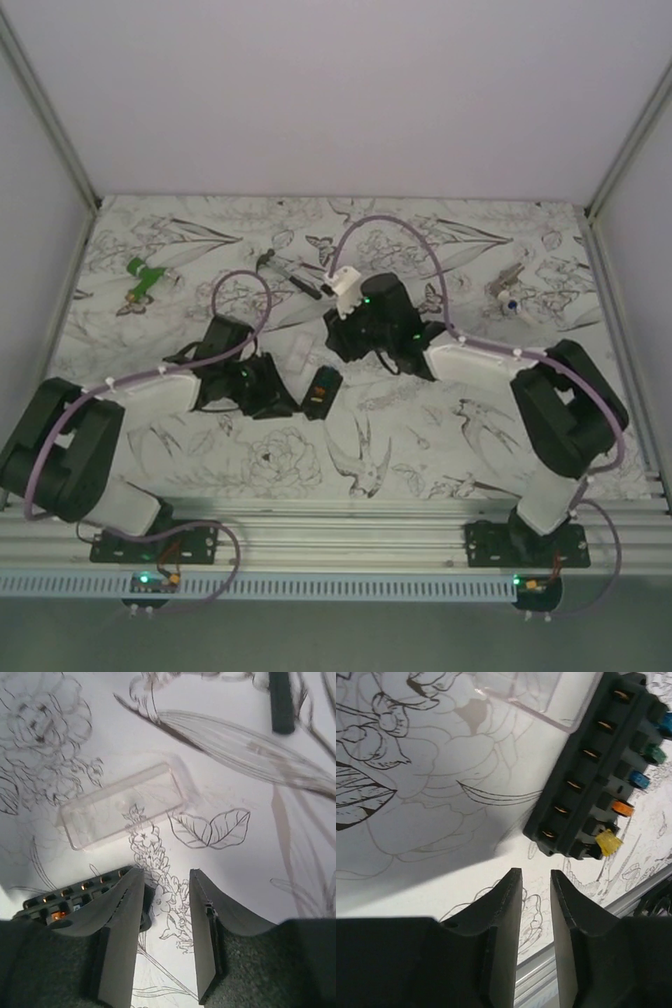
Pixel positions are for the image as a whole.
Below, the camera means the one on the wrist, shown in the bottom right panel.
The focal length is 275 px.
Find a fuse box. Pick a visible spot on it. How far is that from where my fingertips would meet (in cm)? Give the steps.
Where the fingertips would meet: pixel (527, 874), depth ≈ 15.0 cm
Fuse box: pixel (584, 777), depth ≈ 14.5 cm
Forward = object depth - fingertip depth = 14.5 - 15.0 = -0.5 cm
Right of the fingertips ≈ 3.1 cm
Down from the fingertips ≈ -5.2 cm
Straight-line distance = √(forward² + right² + down²) = √((-0.5)² + 3.1² + (-5.2)²) = 6.1 cm
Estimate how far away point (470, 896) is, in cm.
16.0
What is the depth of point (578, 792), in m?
0.15
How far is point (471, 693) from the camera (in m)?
0.10
